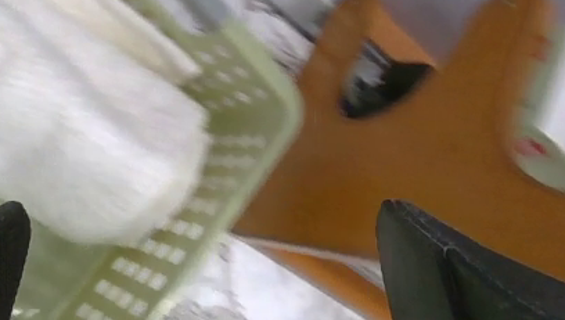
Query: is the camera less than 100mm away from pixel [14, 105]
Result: no
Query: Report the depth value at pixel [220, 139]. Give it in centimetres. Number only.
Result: 33.3
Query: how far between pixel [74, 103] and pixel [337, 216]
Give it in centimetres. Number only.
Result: 13.8
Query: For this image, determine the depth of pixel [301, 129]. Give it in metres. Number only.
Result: 0.372
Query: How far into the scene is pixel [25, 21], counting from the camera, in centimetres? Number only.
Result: 25.5
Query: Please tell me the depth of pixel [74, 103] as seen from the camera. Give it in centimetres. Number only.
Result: 26.4
